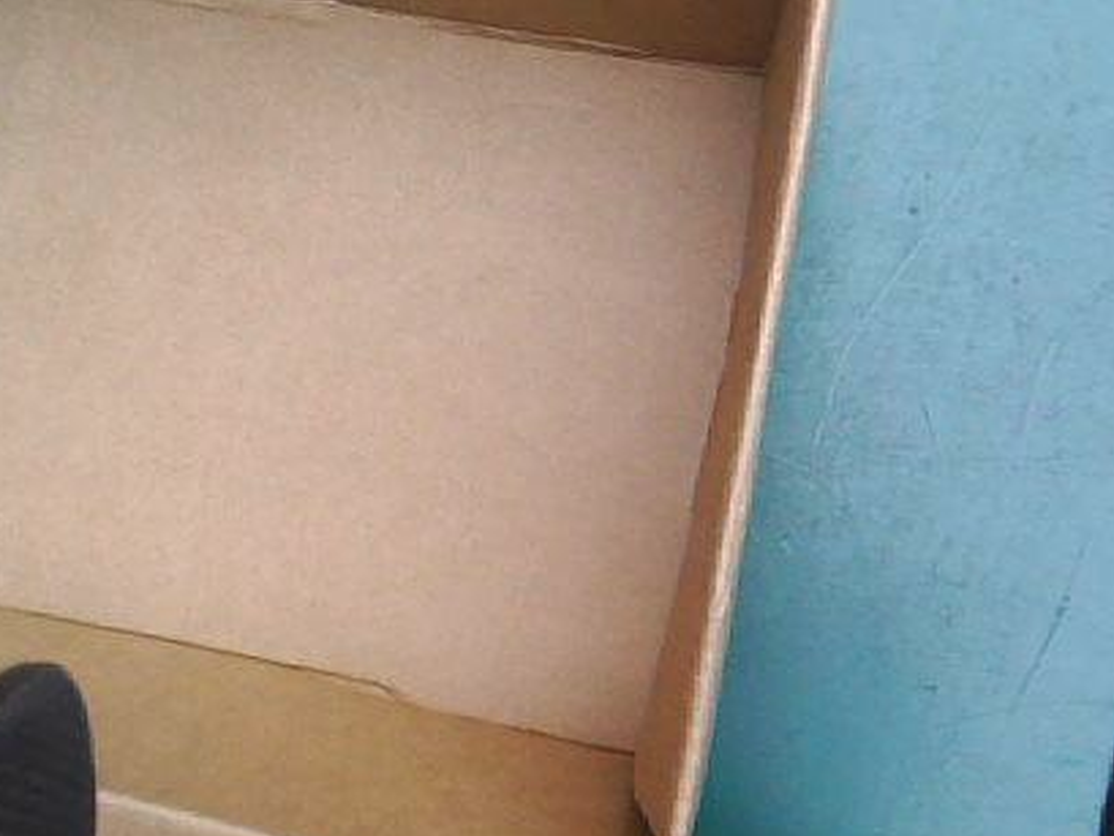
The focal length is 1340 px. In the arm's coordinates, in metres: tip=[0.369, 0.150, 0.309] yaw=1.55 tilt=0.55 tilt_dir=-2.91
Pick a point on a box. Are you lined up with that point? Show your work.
Box: pixel (260, 224)
Going straight down, the gripper lands at: (720, 687)
Offset right in the picture ≈ -0.126 m
Offset up in the picture ≈ 0.121 m
Picture right, in the arm's axes = (cos(yaw), sin(yaw)) = (cos(1.55), sin(1.55)) = (0.021, 1.000)
Picture up, in the arm's axes = (-sin(yaw), cos(yaw)) = (-1.000, 0.021)
Move = offset right × picture right + offset up × picture up = -0.126 × (0.021, 1.000) + 0.121 × (-1.000, 0.021) = (-0.124, -0.123) m
Target = tip + move = (0.369, 0.150) + (-0.124, -0.123) = (0.245, 0.027) m
Distance to move = √((-0.124)² + (-0.123)²) = 0.175 m
Lined up (within 0.02 m)? 0.175 ≥ 0.02, so no
